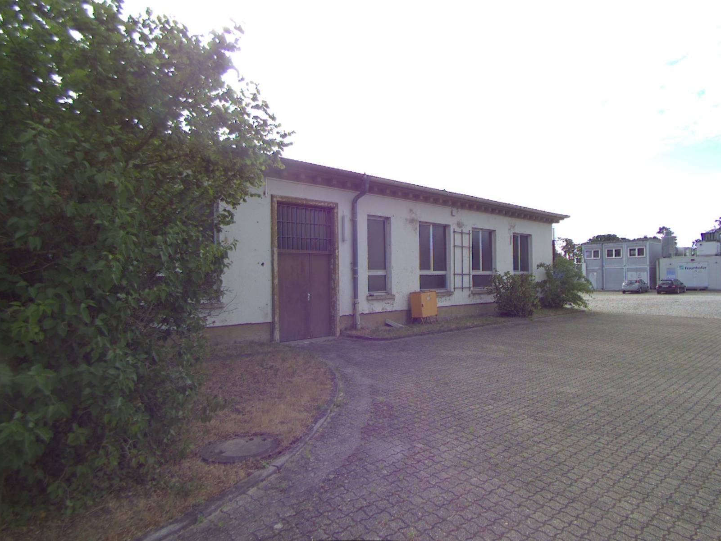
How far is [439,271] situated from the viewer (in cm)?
1520

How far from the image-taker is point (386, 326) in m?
12.2

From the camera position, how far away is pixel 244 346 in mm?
9465

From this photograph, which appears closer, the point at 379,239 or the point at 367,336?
the point at 367,336

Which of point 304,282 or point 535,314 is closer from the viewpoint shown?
point 304,282

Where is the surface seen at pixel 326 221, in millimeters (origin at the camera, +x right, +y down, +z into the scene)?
(-904, -1232, 11708)

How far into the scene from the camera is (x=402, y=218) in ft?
44.8

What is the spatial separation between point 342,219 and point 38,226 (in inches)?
365

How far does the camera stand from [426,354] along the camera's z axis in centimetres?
895

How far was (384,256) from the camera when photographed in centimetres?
1328

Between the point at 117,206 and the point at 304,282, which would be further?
the point at 304,282

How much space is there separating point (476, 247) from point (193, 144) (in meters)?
14.0

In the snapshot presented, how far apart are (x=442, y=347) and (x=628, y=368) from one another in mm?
3504

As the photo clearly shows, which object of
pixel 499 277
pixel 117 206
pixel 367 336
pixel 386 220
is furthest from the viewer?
pixel 499 277

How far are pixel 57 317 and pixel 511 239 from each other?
1806 cm

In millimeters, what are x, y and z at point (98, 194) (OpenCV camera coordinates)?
(-1717, -479, 2912)

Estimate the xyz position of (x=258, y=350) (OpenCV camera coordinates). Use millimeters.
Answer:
(-2082, 1583, 9077)

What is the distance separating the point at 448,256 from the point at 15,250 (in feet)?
44.8

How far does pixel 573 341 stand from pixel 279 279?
7.09 metres

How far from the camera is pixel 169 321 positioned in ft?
12.8

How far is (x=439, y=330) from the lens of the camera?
12264 millimetres

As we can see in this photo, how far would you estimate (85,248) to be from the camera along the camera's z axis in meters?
2.82

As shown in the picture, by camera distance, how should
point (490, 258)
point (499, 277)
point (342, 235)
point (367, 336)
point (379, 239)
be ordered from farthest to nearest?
1. point (490, 258)
2. point (499, 277)
3. point (379, 239)
4. point (342, 235)
5. point (367, 336)
